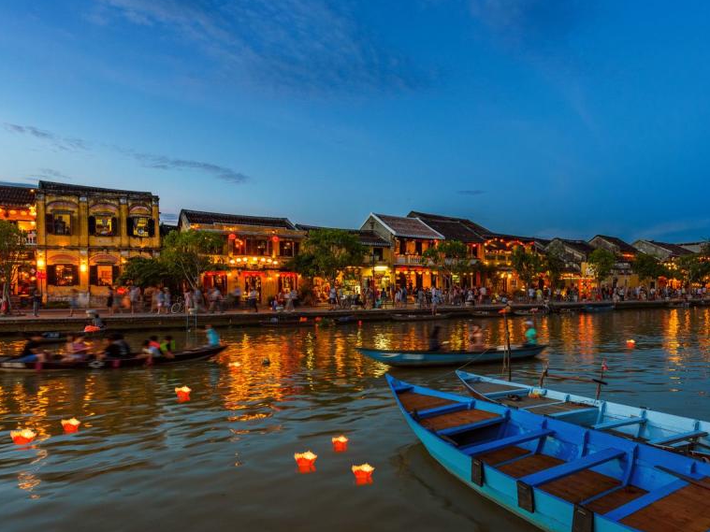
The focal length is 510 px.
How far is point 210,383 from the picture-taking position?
15429 mm

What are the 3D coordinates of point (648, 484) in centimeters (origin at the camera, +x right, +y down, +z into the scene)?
(363, 270, 613)

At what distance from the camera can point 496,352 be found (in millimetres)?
17899

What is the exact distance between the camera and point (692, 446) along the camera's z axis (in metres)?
7.42

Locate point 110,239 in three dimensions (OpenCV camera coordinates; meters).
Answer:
(-18.47, -1.98, 40.05)

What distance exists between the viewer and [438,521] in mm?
6656

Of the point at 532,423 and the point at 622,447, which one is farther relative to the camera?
the point at 532,423

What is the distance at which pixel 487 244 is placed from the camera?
54.8 m

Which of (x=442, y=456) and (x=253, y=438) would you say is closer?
(x=442, y=456)

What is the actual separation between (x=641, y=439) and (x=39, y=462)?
10106 mm

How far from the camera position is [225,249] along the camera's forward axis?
41987mm

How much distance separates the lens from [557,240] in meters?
68.8

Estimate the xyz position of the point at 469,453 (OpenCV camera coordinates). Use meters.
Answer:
(1.60, 2.63, 7.07)

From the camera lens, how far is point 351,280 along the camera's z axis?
150ft

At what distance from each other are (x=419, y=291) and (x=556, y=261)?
18.0 metres

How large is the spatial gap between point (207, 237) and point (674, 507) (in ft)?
106

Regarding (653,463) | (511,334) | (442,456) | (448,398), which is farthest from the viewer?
(511,334)

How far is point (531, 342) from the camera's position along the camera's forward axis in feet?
62.9

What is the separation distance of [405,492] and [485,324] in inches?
1118

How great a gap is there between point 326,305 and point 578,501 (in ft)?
121

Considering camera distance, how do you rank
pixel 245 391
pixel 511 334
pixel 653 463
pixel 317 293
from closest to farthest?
pixel 653 463, pixel 245 391, pixel 511 334, pixel 317 293

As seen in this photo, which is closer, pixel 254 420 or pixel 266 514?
pixel 266 514

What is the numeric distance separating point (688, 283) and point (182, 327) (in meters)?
62.7
